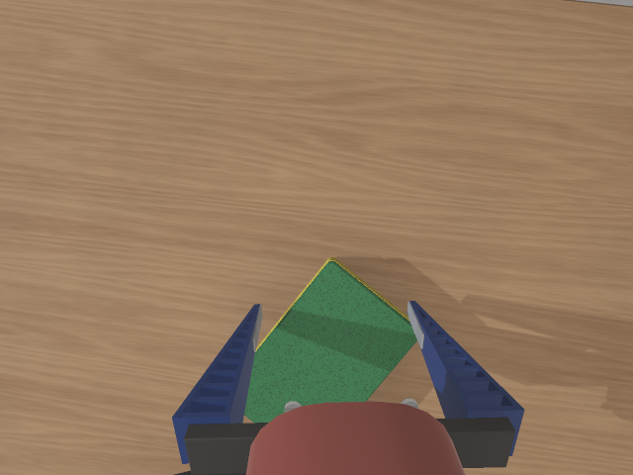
The hand-frame displacement from the fingertips to the sponge seen at (327, 345) is 0.4 centimeters to the left, 1.6 centimeters down and 0.8 centimeters back.
Relative to where the gripper currently aims, the point at (16, 163) lies 18.1 centimeters to the left and 6.2 centimeters up.
Getting the TCP in line with the point at (481, 176) takes 8.0 centimeters to the right and 5.8 centimeters up.
Straight-line range from the fingertips to the point at (64, 308): 15.9 centimeters.
The fingertips would draw level with the point at (481, 176) after a forward move of 3.9 centimeters.
Looking through the camera, the point at (16, 163) is about 21.8 centimeters away.
